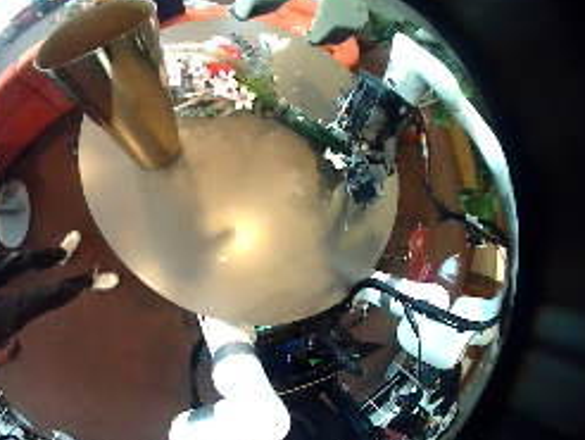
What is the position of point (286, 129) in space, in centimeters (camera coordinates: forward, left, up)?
(40.5, -0.1, 20.4)

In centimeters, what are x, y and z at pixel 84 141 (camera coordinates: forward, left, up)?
(17.8, 38.7, 19.5)

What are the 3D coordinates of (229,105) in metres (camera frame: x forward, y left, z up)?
(0.312, 0.099, 0.229)

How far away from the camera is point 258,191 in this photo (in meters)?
0.364

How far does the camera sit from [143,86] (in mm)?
104

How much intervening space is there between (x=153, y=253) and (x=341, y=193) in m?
0.448

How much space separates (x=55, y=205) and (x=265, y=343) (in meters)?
1.558

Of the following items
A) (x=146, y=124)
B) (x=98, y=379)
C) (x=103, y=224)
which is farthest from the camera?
(x=98, y=379)

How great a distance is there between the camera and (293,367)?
0.433m

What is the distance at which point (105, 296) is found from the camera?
616 mm

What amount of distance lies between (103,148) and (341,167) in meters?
0.487

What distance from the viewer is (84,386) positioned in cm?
31.3

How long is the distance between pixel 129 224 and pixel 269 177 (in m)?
0.301

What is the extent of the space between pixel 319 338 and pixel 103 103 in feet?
2.028

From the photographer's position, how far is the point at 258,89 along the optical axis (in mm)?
295

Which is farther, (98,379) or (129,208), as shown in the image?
(98,379)

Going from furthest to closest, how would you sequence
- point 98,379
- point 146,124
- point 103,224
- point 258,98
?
point 98,379 > point 258,98 > point 103,224 > point 146,124

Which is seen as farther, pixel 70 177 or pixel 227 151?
pixel 70 177

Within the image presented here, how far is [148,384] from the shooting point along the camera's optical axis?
665 mm

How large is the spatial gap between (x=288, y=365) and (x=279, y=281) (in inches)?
11.96

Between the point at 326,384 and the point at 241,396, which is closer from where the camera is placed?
the point at 241,396

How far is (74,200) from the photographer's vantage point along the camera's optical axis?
1.845ft

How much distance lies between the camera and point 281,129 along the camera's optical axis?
399 millimetres
